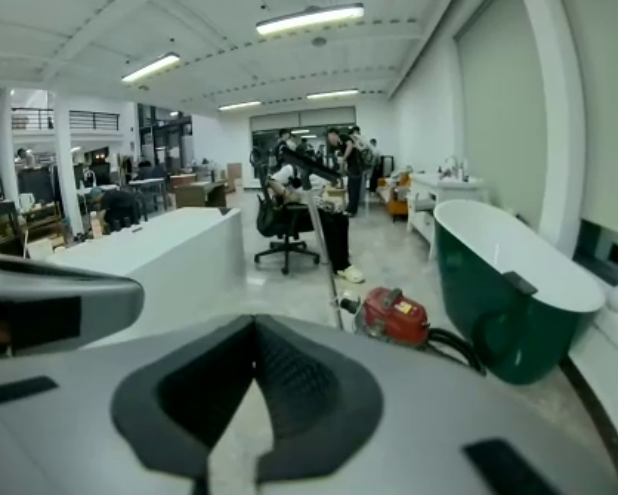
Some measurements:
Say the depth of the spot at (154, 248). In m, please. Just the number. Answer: 1.09
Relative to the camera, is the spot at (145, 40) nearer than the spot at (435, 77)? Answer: yes
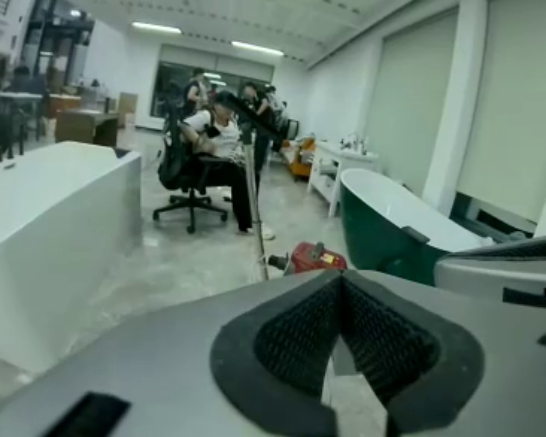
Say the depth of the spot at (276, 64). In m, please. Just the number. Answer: 4.76
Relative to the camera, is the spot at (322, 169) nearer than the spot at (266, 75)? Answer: yes
